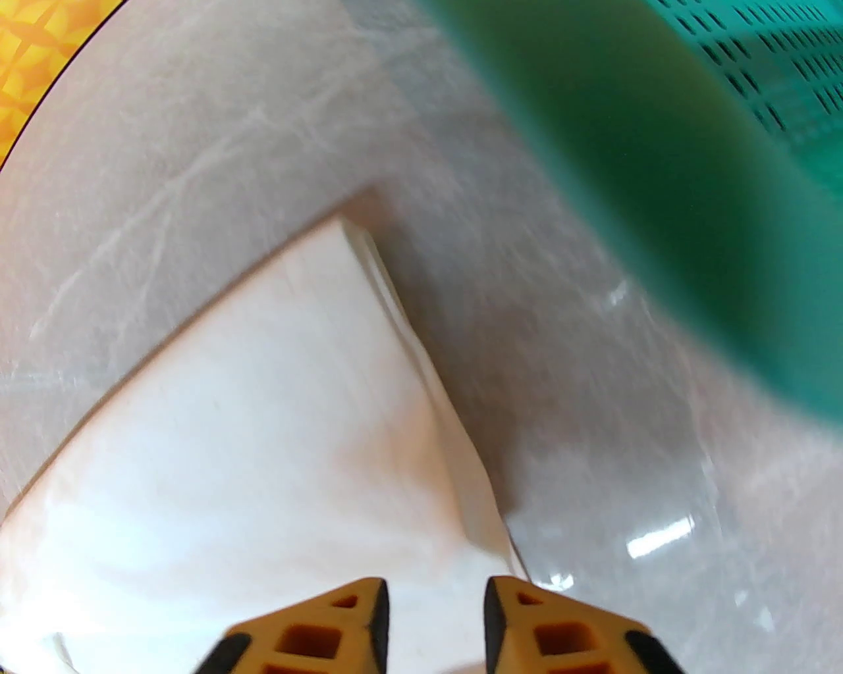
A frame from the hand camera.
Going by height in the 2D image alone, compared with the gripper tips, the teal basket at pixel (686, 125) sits higher.
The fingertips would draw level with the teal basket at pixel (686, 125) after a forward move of 2.7 in.
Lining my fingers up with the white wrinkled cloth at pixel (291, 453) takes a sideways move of 1.8 in to the left.
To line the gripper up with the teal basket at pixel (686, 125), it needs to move 3.1 in to the right.
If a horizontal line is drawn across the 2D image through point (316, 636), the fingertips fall above it.
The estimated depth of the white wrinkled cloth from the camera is 5.4 in.
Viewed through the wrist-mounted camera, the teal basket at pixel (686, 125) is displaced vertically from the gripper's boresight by 4.0 in up.
